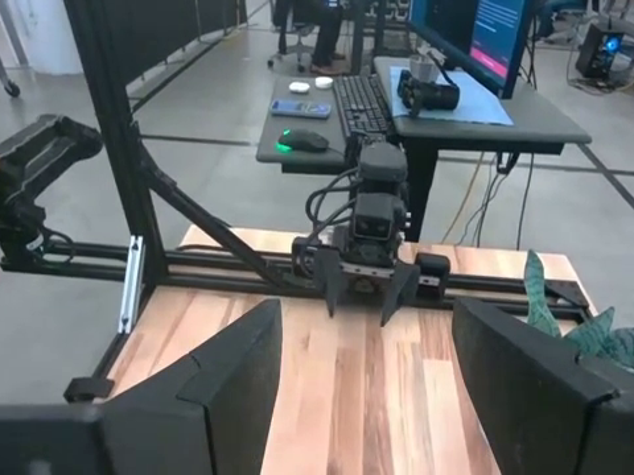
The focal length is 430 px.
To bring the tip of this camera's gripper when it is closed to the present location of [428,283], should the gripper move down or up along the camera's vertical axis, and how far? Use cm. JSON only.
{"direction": "down", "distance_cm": 3.4}

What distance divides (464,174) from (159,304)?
8.577 feet

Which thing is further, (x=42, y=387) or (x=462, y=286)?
(x=42, y=387)

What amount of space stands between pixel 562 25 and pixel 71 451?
716.7 cm

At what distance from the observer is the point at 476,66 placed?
3.014 ft

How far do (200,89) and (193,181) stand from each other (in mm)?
1780

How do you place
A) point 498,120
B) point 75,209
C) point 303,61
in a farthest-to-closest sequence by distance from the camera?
point 303,61 → point 75,209 → point 498,120

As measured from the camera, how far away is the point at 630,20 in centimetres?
492.8

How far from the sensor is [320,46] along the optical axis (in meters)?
4.445

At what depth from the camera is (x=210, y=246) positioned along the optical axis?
2.716 feet

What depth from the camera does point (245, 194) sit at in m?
2.699

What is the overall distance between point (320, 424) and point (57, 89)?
428.0 centimetres

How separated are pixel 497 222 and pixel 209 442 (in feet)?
8.902

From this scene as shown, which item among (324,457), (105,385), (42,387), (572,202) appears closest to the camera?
(324,457)

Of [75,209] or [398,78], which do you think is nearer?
[398,78]

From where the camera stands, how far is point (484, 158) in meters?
3.062

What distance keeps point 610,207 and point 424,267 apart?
2.873 metres

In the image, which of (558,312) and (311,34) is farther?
(311,34)

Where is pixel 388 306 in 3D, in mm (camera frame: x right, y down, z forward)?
(79, 76, 467)

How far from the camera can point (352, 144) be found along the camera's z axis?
834 millimetres

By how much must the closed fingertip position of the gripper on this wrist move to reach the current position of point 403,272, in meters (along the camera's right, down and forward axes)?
(0.083, 0.020, 0.369)

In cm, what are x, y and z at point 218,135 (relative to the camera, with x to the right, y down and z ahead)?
(-76.6, -79.9, 338.1)

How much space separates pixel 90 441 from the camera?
1.41 inches

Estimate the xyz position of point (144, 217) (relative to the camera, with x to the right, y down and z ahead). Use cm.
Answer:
(-26.6, -3.2, 67.0)

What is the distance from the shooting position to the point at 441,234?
2380mm

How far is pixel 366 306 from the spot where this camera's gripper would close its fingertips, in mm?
634

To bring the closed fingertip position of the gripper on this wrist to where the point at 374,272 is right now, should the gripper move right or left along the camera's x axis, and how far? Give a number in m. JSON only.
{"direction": "right", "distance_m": 0.055}
